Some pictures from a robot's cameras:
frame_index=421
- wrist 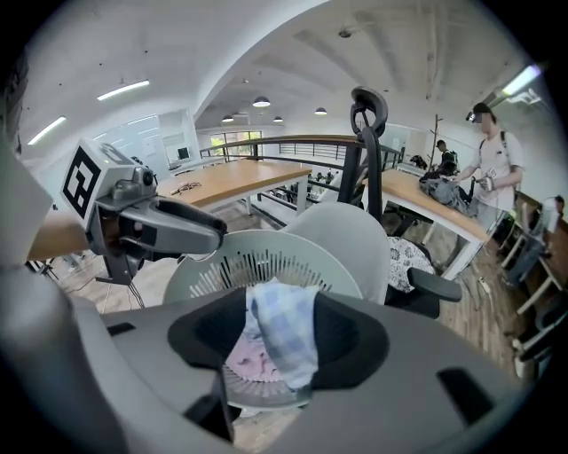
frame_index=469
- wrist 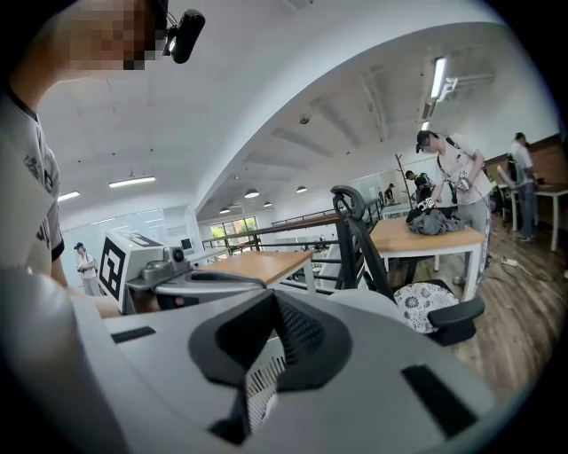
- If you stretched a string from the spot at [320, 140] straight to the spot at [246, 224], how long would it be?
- 16.3 ft.
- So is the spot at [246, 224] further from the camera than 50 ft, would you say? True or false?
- False.
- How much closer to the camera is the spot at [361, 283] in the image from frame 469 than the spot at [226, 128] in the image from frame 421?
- 11.5 ft.
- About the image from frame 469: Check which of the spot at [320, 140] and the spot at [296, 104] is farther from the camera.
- The spot at [320, 140].
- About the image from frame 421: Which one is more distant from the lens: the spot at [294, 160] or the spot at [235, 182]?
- The spot at [294, 160].
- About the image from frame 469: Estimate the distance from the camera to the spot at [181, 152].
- 9.8 ft.
